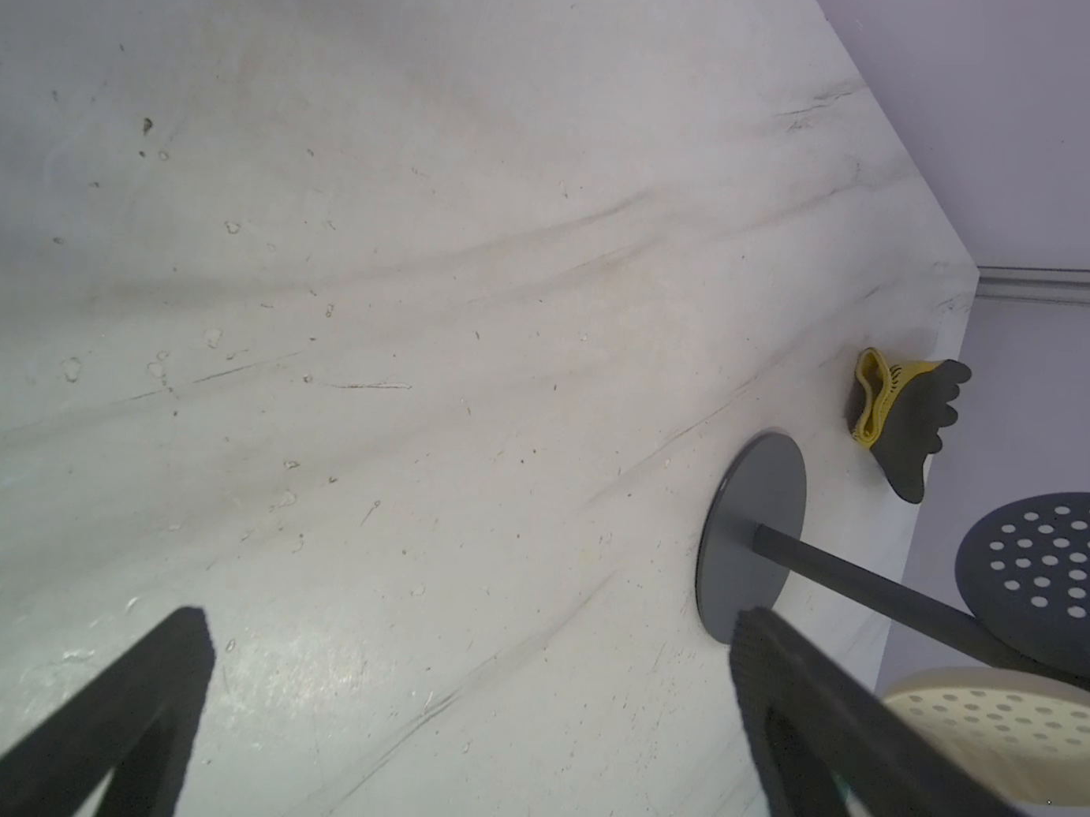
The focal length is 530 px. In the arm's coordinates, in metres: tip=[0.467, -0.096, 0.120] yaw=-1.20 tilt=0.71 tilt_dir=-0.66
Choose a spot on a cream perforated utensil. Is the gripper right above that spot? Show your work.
Cream perforated utensil: pixel (1039, 740)
Where the gripper would land: (301, 468)
Gap right in the image ≈ 0.305 m
Gap up in the image ≈ -0.155 m
Image right, in the arm's axes = (cos(yaw), sin(yaw)) = (cos(-1.20), sin(-1.20)) = (0.362, -0.932)
Image up, in the arm's axes = (-sin(yaw), cos(yaw)) = (0.932, 0.362)
Move = gap right · image right + gap up · image up = 0.305 · (0.362, -0.932) + (-0.155) · (0.932, 0.362) = (-0.034, -0.340) m
New position = tip + move = (0.467, -0.096) + (-0.034, -0.340) = (0.433, -0.436) m
Length of the move = √((-0.034)² + (-0.340)²) = 0.342 m
Lined up (within 0.02 m)? 0.342 ≥ 0.02, so no
